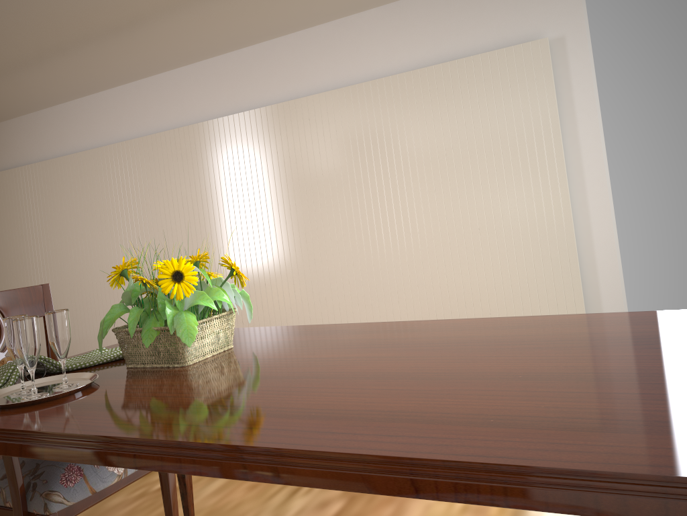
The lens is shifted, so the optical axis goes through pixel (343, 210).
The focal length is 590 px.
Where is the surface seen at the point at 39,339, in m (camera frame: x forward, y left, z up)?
(1.08, 0.55, -0.23)

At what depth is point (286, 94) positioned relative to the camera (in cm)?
444

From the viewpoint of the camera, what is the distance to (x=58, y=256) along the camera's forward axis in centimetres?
556

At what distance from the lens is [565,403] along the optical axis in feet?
2.31

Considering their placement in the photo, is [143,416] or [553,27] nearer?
[143,416]

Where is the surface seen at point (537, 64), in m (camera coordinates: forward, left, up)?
(3.55, -1.16, 0.87)

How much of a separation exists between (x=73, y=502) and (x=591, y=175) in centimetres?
316

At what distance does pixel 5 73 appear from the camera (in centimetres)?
448

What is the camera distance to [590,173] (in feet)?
11.5

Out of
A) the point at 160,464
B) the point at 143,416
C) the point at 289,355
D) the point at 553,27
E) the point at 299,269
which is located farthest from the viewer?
the point at 299,269

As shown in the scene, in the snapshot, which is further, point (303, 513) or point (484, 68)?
point (484, 68)

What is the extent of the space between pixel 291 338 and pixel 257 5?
9.65 ft

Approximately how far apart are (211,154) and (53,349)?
3.67 m

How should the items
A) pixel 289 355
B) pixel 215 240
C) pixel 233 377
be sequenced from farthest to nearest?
pixel 215 240
pixel 289 355
pixel 233 377

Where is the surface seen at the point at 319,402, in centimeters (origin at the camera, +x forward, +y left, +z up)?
(83, 3, -27)

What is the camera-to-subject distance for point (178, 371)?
1157 mm

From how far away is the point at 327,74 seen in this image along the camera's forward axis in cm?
427

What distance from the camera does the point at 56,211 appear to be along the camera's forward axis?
18.2 ft

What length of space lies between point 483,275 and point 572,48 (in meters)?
1.47

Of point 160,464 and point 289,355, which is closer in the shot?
point 160,464

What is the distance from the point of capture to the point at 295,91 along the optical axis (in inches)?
173

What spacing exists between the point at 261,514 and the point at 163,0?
9.24ft

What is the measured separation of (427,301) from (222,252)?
5.62 feet
